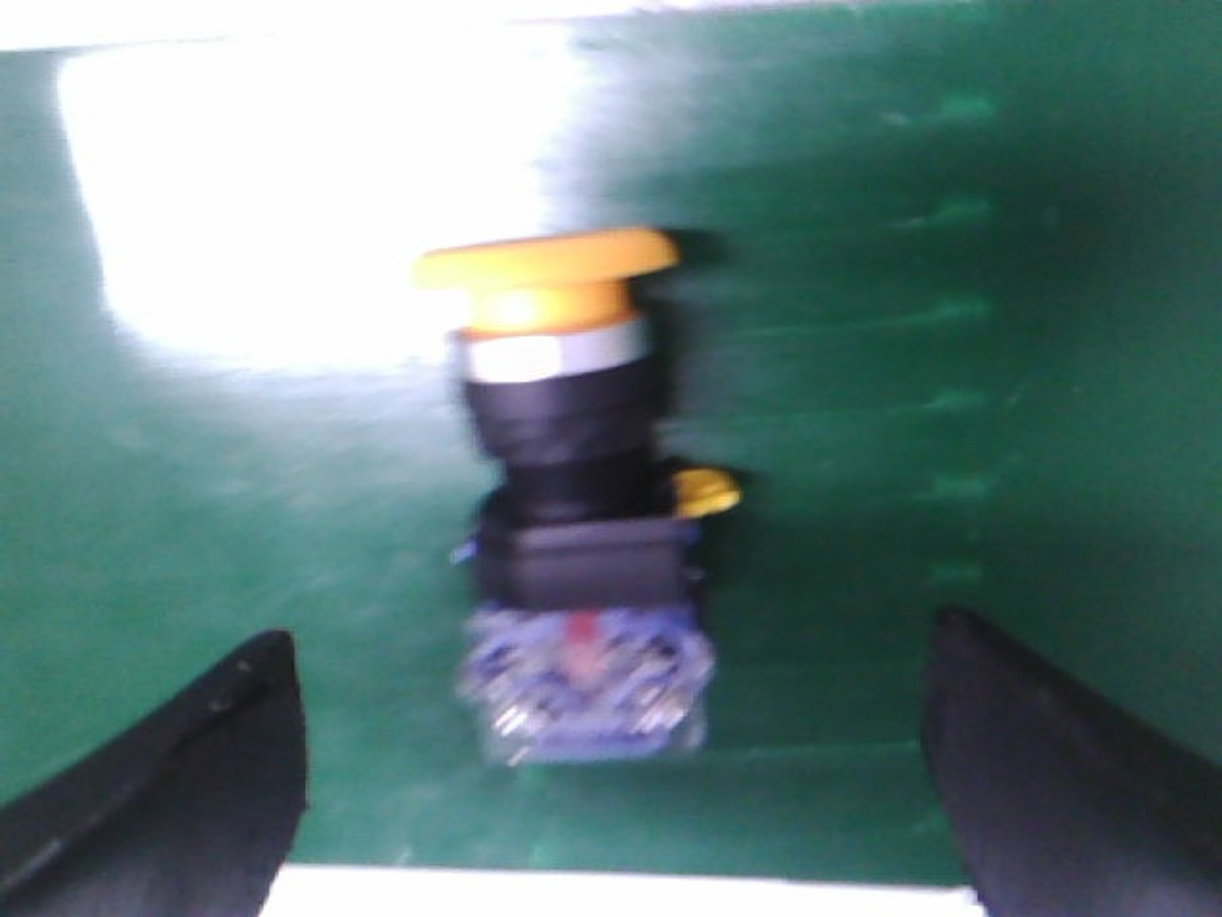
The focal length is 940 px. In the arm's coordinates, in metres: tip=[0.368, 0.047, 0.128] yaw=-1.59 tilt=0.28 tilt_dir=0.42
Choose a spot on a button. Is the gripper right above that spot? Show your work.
Button: pixel (573, 495)
Going straight down, the gripper lands at: (661, 582)
Gap right in the picture ≈ -0.014 m
Gap up in the picture ≈ 0.017 m
Picture right, in the arm's axes = (cos(yaw), sin(yaw)) = (cos(-1.59), sin(-1.59)) = (-0.019, -1.000)
Picture up, in the arm's axes = (-sin(yaw), cos(yaw)) = (1.000, -0.019)
Move = gap right · picture right + gap up · picture up = -0.014 · (-0.019, -1.000) + 0.017 · (1.000, -0.019) = (0.017, 0.014) m
Goal = tip + move = (0.368, 0.047) + (0.017, 0.014) = (0.385, 0.061) m
Length of the move = √(0.017² + 0.014²) = 0.022 m
Lined up (within 0.02 m)? 0.022 ≥ 0.02, so no
